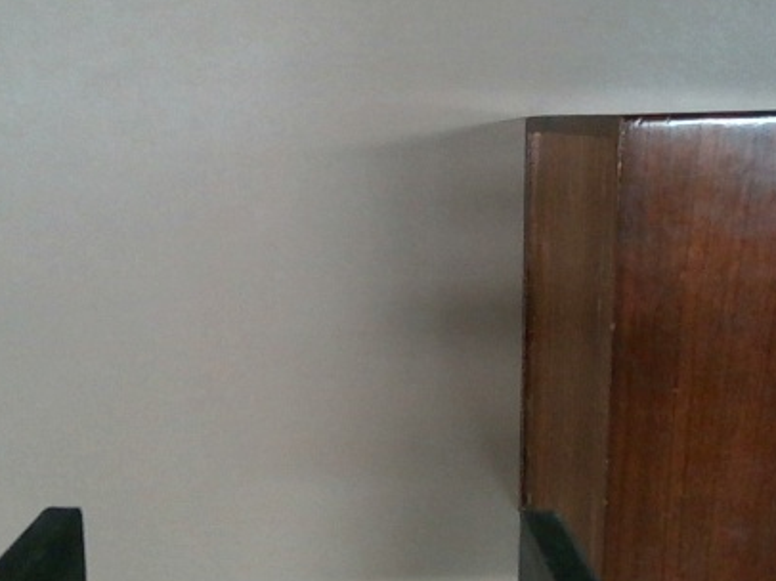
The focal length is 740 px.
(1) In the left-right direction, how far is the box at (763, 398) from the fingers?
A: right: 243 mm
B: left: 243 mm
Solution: A
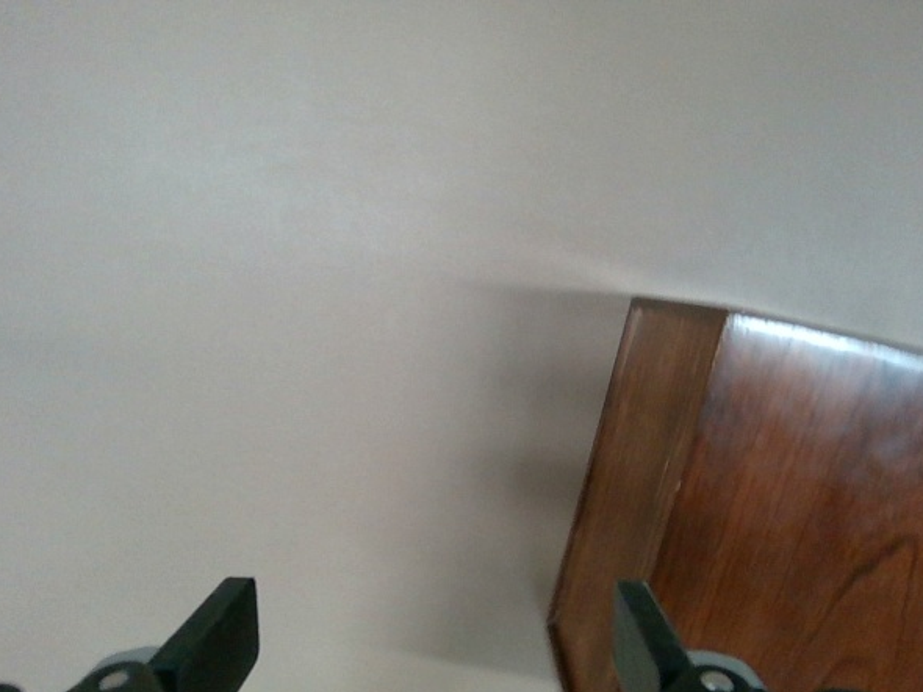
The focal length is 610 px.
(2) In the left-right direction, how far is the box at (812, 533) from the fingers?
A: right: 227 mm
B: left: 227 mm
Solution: A
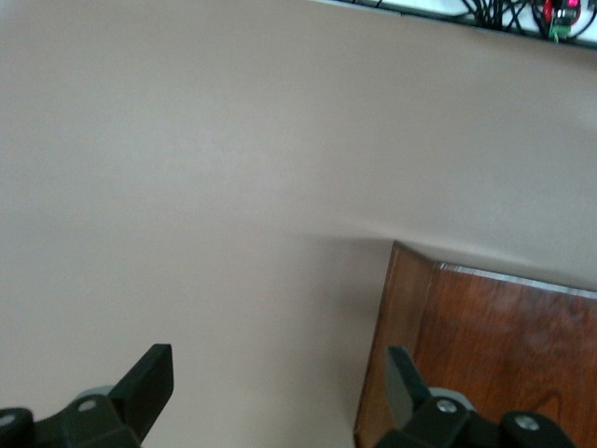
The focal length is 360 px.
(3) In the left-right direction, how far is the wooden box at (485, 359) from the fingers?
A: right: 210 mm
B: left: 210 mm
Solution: A
